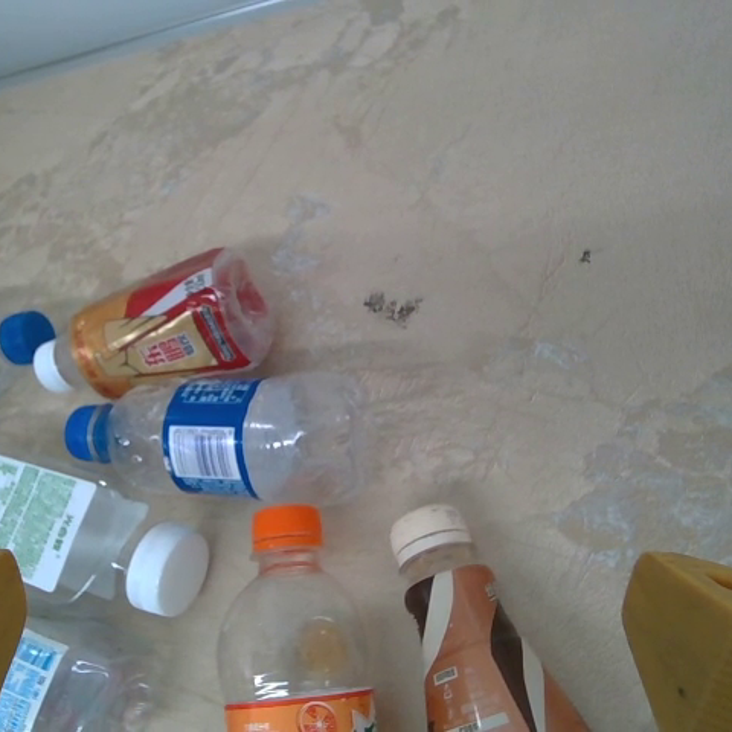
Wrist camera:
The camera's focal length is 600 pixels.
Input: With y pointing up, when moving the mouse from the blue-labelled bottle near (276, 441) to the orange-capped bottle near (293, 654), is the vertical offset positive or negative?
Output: Negative.
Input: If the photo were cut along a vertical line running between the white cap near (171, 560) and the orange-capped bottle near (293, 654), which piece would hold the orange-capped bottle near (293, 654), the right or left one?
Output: Right.
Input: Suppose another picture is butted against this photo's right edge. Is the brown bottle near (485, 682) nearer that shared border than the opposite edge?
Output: Yes.
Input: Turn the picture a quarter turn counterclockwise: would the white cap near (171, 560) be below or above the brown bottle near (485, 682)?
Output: Below.
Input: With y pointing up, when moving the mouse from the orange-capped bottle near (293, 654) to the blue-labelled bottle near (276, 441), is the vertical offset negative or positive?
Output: Positive.
